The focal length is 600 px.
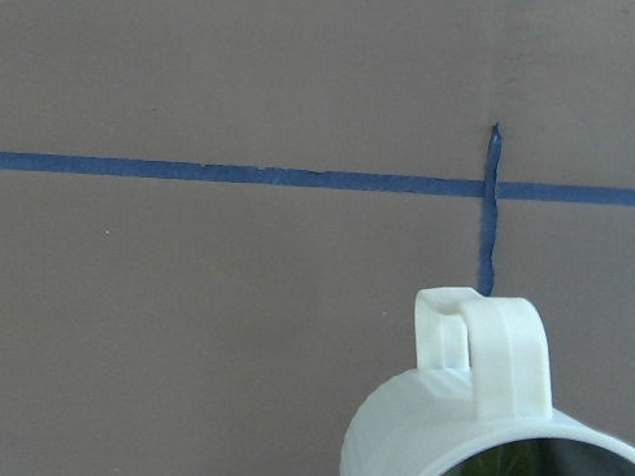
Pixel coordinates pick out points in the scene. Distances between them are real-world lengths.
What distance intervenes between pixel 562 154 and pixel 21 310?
0.32m

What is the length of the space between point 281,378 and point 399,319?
0.07 m

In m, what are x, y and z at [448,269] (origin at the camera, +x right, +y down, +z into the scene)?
(0.076, 0.018, 0.350)

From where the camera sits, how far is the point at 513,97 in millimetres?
357

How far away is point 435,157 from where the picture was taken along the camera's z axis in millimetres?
353

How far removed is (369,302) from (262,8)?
0.595 ft

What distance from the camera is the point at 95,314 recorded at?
0.34m

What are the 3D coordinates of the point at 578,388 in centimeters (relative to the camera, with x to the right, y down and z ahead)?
(15.2, 8.8, 35.0)

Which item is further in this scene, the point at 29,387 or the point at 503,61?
the point at 503,61

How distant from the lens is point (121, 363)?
0.34 metres

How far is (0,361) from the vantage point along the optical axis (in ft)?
1.10

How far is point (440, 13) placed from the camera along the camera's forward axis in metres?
0.36

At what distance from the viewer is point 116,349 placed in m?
0.34

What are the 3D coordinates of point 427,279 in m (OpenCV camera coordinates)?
(0.064, 0.024, 0.349)

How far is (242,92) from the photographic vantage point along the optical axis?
349 millimetres

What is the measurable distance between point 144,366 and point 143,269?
0.06 meters

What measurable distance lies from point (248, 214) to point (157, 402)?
0.12 metres

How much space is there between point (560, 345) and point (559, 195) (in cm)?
8.8

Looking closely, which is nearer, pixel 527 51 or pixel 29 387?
pixel 29 387

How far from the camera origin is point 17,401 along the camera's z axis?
334mm
